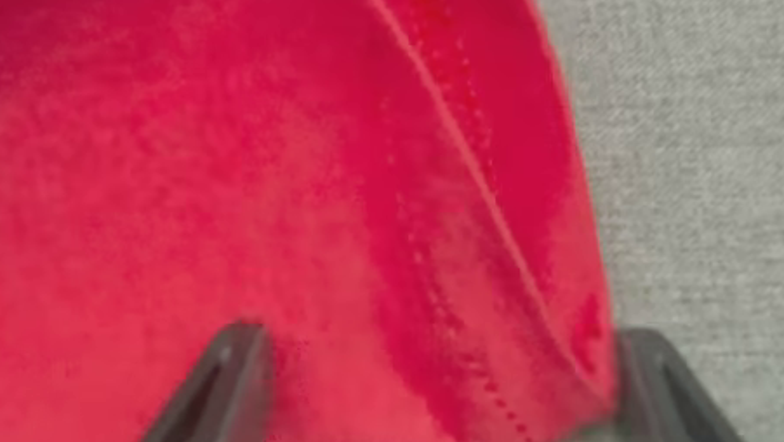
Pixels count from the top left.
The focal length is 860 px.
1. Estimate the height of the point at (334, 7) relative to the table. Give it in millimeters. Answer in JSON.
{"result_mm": 18}
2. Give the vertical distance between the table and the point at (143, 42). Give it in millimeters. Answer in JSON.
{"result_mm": 16}
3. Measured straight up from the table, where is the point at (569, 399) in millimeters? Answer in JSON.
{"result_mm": 0}
